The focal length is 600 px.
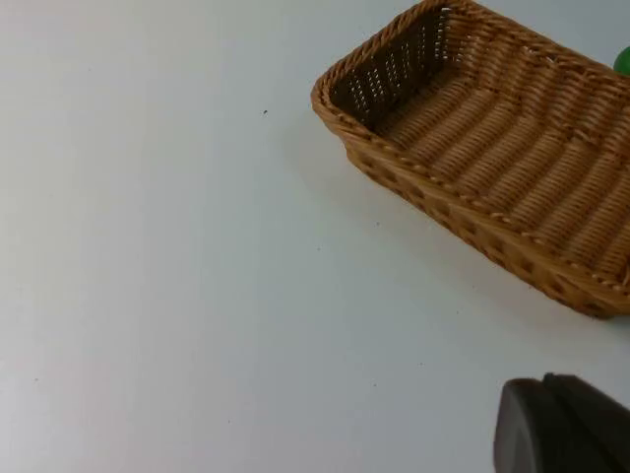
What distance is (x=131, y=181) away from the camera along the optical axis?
49.2 cm

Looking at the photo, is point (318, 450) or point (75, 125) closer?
point (318, 450)

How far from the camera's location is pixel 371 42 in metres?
0.51

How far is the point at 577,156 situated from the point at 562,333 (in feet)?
0.55

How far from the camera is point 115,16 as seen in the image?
61.6 cm

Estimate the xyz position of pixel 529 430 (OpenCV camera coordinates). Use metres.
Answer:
(0.035, 0.030, 0.101)

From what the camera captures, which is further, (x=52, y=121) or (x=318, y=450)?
(x=52, y=121)

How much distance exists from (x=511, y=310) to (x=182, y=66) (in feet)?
1.22

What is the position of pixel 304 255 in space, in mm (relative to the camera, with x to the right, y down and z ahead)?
(-11, 6, 457)

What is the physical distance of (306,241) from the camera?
464 mm

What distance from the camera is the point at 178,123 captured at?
53.2 centimetres

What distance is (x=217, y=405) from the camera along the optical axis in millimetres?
391

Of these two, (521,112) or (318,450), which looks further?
(521,112)

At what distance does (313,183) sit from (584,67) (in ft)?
0.78

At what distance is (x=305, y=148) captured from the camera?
0.52 metres

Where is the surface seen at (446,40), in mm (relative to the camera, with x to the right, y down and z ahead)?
(116, -187, 552)

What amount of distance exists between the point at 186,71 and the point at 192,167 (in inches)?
4.78

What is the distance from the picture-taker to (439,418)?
391 mm

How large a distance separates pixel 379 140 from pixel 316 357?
170mm

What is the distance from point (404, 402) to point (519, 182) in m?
0.21

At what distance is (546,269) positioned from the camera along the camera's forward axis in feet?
1.30
